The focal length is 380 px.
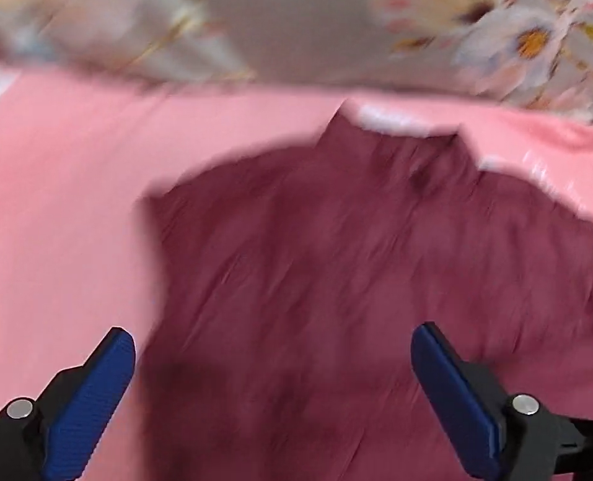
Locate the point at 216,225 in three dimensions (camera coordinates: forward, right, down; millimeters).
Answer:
(320, -68, -12)

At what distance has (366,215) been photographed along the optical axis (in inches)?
13.76

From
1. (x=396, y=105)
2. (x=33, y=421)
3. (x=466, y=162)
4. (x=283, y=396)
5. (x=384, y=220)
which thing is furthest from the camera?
(x=396, y=105)

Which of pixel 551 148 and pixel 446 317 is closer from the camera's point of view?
pixel 446 317

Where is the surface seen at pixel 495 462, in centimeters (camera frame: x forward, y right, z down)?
(5.9, 4.0, 4.4)

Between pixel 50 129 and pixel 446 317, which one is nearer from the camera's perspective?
pixel 446 317

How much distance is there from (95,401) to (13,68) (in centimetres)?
52.5

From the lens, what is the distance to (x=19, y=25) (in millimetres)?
341

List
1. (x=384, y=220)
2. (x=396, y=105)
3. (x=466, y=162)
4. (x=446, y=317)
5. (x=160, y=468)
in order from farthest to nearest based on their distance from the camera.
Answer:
(x=396, y=105) → (x=466, y=162) → (x=384, y=220) → (x=446, y=317) → (x=160, y=468)

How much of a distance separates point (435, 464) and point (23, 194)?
42.5 cm

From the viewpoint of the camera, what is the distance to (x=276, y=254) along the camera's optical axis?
12.19 inches

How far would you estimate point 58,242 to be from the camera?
0.975 feet

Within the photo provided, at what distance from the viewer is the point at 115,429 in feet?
0.701

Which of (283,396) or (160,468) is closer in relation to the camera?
(160,468)

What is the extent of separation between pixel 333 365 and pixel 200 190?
197mm

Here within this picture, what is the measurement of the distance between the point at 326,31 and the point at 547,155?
41.4 cm

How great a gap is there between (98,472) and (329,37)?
48.6 centimetres

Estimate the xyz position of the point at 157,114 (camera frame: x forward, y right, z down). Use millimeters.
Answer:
(424, -169, -153)

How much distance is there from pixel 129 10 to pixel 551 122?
681 millimetres

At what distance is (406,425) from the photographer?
0.225m

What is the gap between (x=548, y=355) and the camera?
0.879ft

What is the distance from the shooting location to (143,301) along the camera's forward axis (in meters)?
0.284

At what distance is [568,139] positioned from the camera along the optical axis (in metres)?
0.548
